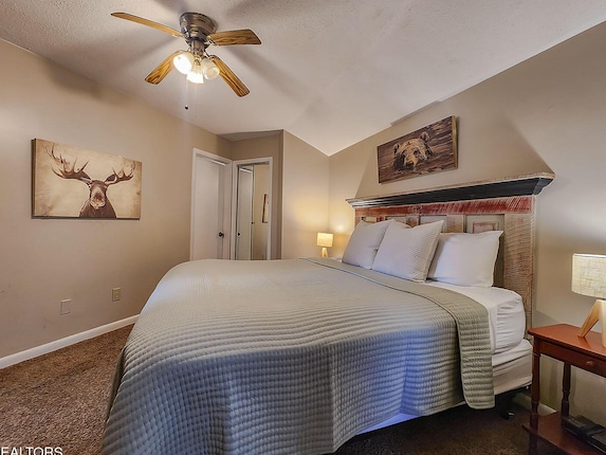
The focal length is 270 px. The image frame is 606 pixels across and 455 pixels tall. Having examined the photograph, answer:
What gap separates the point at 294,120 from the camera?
11.5 feet

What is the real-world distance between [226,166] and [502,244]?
144 inches

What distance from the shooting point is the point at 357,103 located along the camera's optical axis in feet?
9.14

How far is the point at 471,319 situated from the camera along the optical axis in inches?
53.5

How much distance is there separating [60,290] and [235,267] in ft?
4.96

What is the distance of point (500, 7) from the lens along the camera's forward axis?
1523mm

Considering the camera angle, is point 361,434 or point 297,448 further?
point 361,434

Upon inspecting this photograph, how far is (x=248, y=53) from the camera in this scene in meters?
2.15

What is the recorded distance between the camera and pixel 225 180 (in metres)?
4.26

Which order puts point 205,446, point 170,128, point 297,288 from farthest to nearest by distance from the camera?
1. point 170,128
2. point 297,288
3. point 205,446

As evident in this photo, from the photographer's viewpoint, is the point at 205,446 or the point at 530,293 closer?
the point at 205,446

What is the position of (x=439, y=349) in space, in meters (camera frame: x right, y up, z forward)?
(0.62, -0.55, 1.28)

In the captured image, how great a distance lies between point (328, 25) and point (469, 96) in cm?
123

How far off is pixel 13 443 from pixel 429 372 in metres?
2.01

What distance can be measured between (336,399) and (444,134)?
2.19 meters

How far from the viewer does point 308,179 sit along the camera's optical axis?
4069 mm

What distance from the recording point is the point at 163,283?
1714mm

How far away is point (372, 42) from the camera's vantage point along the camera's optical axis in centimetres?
201

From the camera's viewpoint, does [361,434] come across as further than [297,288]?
No

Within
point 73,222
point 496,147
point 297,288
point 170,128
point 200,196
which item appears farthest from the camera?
point 200,196

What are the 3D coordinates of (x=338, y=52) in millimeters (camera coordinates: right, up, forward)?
(278, 1389, 2130)

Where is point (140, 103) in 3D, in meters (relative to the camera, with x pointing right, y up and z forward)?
(-1.78, 1.36, 2.88)

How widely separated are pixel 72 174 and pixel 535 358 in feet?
11.3
